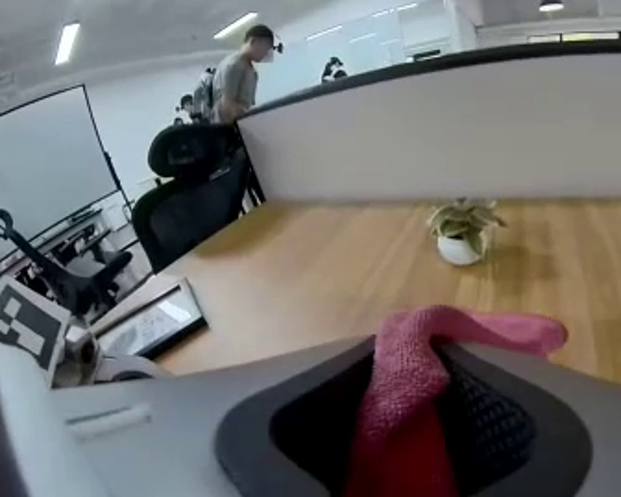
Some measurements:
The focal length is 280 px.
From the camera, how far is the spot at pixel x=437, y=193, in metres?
0.489 metres
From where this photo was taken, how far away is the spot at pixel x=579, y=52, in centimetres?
21.0 centimetres
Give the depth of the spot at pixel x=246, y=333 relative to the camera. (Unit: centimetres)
36.9 centimetres
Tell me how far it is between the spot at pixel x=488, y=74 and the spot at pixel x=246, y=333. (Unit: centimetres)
51.5 centimetres
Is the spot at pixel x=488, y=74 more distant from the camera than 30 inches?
no
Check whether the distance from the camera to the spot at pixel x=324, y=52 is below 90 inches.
no
